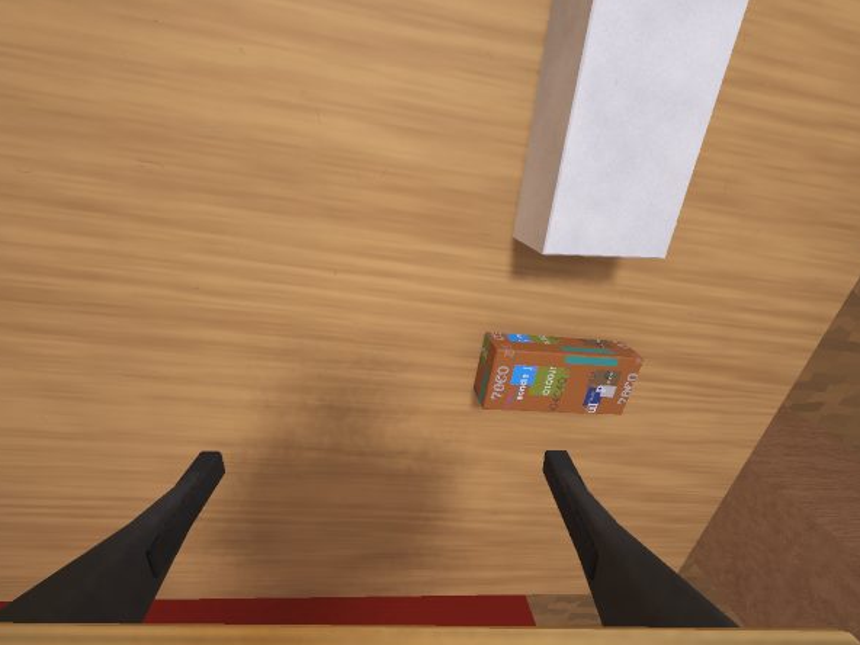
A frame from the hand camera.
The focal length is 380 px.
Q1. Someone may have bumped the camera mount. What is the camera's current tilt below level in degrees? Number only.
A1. 64

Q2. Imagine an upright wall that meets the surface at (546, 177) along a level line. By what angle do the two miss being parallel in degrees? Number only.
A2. 0

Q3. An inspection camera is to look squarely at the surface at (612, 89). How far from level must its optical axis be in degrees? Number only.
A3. 90

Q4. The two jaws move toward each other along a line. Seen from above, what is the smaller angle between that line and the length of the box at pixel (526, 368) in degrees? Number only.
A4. 8

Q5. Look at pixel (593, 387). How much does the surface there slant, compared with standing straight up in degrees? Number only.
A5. 90

